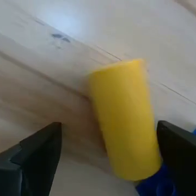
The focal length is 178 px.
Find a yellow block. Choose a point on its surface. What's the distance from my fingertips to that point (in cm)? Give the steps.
Where the fingertips would meet: at (109, 129), depth ≈ 10.9 cm
Yellow block: at (126, 117), depth ≈ 8.9 cm
Forward = object depth - fingertip depth = 8.9 - 10.9 = -2.0 cm
Right of the fingertips ≈ 0.7 cm
Down from the fingertips ≈ -0.9 cm
Distance = sqrt(forward^2 + right^2 + down^2) = sqrt((-2.0)^2 + 0.7^2 + (-0.9)^2) = 2.3 cm
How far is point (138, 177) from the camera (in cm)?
9.5
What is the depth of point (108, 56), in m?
0.111
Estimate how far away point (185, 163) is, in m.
0.078
